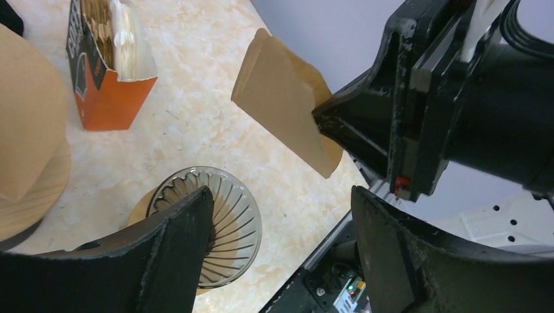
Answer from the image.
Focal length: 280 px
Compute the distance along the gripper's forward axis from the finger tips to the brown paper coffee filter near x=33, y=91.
About 5.3 cm.
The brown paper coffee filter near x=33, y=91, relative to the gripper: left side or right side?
Left.
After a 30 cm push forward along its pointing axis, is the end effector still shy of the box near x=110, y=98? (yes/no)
No.
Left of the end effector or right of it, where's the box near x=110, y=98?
Left.
